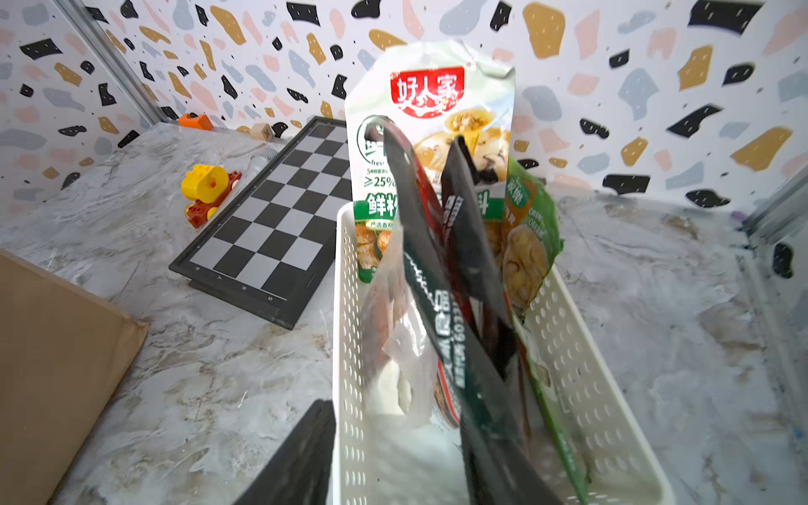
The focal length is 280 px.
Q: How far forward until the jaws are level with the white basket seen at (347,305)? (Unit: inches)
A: 7.0
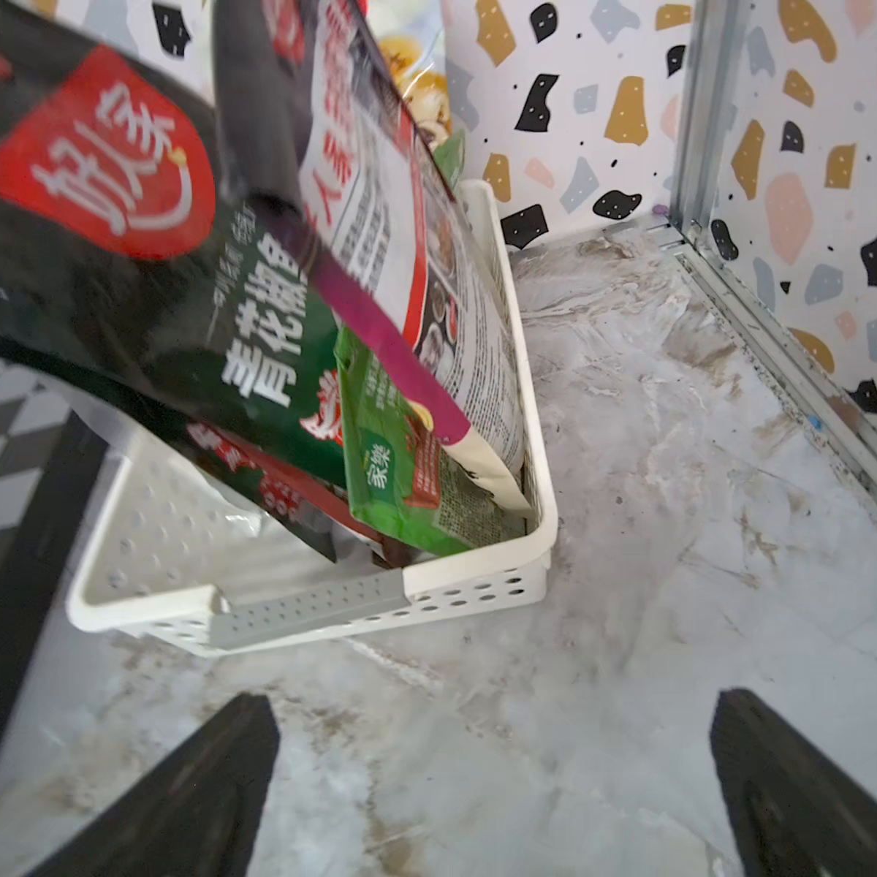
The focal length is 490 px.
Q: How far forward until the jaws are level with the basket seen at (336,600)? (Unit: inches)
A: 3.2
